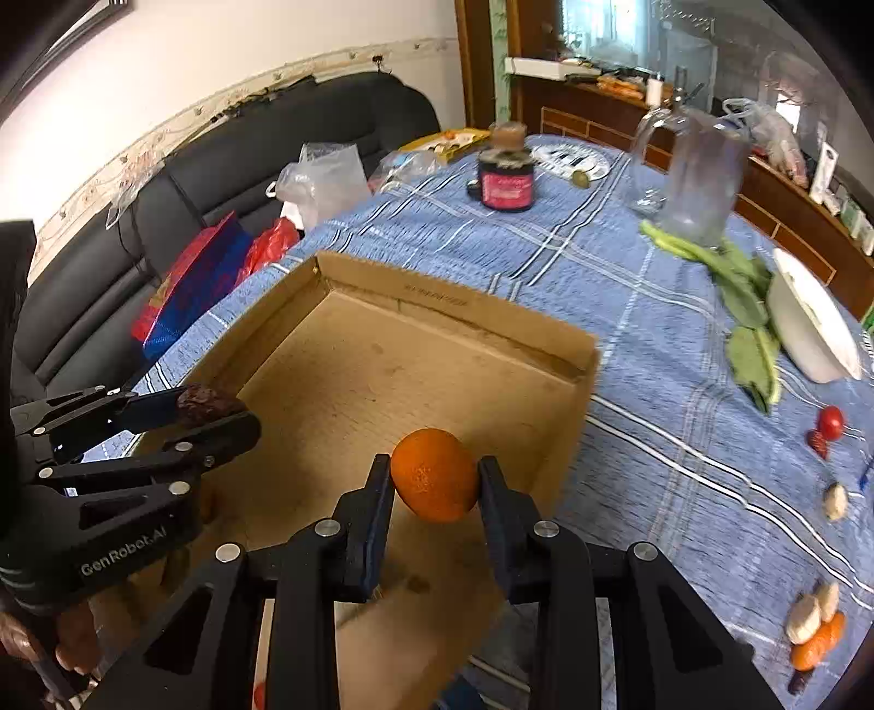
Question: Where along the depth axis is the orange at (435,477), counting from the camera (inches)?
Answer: About 3.9 inches.

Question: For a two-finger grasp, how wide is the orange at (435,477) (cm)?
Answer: About 2.6 centimeters.

